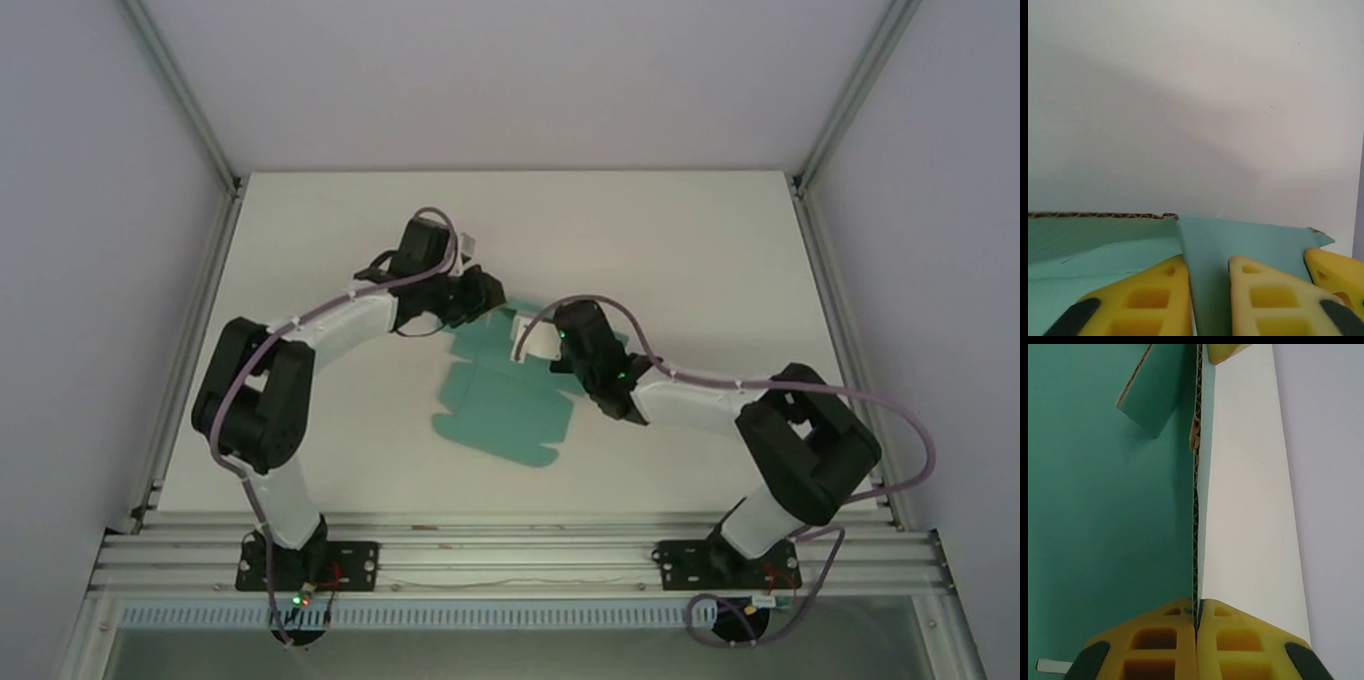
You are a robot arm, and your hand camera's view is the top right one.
Question: What's the distance from my viewpoint to the table located at [1162, 105] (cm)? Format: JSON
Answer: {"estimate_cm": 20.1}

Question: Which is closer to the camera if you compare the surface at [1188, 44] and the surface at [1353, 29]? Format: JSON
Answer: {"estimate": "surface at [1188, 44]"}

Question: Estimate depth: the surface at [1360, 251]. (Unit: cm) Format: JSON
Answer: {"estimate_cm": 58.6}

Question: Report the depth value at the surface at [1357, 98]. (Unit: cm) Format: JSON
Answer: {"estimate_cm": 50.8}

Question: What's the 3D distance the table located at [1162, 105] to the surface at [1357, 98] (cm)? Format: JSON
Answer: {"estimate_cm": 46.2}

Question: From the camera, how far is the surface at [1189, 147] (cm)? Format: JSON
Answer: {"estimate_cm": 22.3}

